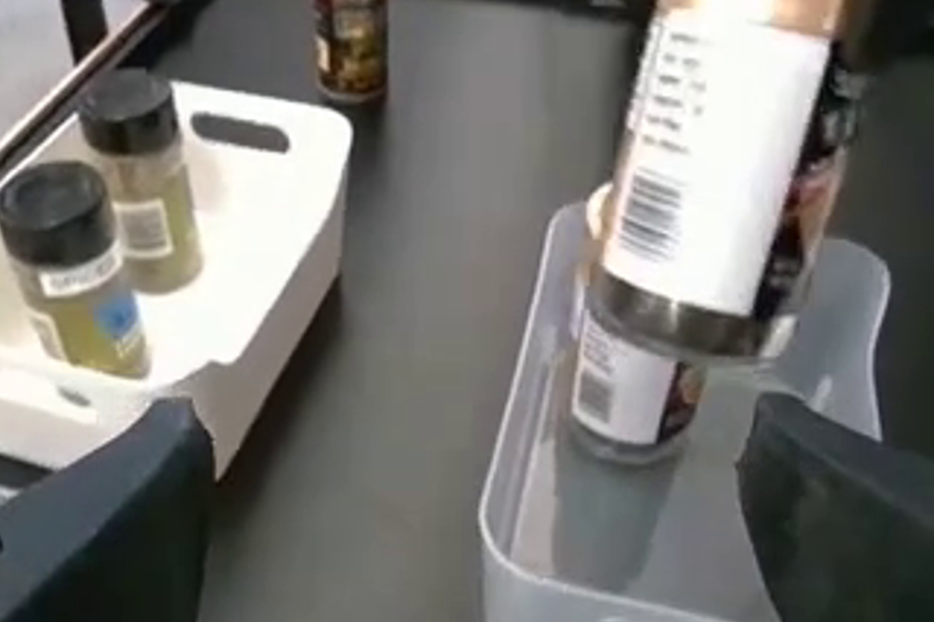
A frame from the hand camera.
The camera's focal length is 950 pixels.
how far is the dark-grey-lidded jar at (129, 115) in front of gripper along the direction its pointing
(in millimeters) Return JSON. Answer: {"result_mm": 333}
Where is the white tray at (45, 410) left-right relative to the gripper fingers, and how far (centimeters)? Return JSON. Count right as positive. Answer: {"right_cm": -14.8}
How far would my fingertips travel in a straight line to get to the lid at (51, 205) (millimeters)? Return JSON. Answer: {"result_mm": 307}
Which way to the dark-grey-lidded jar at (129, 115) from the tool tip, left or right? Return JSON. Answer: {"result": "left"}
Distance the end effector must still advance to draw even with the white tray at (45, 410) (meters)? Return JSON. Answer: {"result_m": 0.239}
